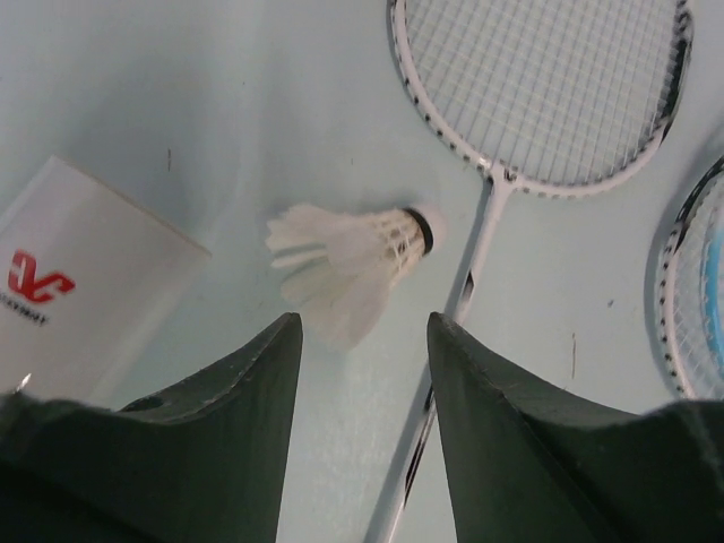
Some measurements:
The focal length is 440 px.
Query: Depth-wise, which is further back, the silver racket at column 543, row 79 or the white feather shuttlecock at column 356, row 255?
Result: the silver racket
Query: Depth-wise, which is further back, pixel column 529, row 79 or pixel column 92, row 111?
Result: pixel column 529, row 79
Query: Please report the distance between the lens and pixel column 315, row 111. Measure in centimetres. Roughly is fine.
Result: 22 cm
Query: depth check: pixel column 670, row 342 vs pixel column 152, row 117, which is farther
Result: pixel column 670, row 342
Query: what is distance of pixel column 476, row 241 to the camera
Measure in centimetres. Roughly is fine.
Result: 24 cm
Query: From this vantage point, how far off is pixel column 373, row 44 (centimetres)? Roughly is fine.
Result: 23 cm
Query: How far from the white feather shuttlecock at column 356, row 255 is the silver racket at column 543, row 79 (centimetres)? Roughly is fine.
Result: 17 cm
